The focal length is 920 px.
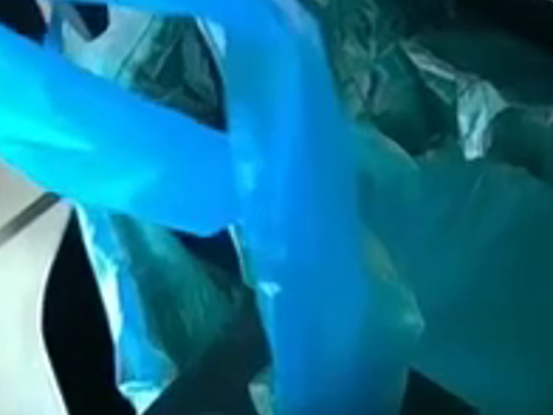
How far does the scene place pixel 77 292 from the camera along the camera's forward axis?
0.318 meters

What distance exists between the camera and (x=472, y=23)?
7.60 inches

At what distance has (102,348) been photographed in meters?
0.314

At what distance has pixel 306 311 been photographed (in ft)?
0.254

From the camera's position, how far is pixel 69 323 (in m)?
0.315

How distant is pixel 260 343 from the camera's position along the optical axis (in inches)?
3.58

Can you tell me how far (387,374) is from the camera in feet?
0.267

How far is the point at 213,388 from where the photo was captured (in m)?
0.081

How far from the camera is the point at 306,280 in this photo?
0.078 metres
